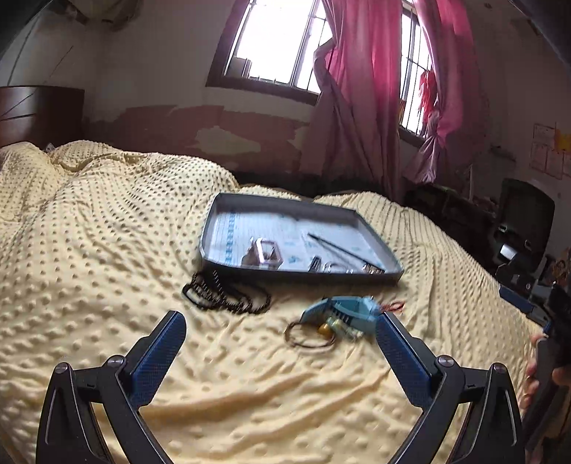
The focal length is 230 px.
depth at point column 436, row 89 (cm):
117
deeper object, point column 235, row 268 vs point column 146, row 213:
point column 146, row 213
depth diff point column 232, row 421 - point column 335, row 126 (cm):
-109
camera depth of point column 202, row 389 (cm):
14
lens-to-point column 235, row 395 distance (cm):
14
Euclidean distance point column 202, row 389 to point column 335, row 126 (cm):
136
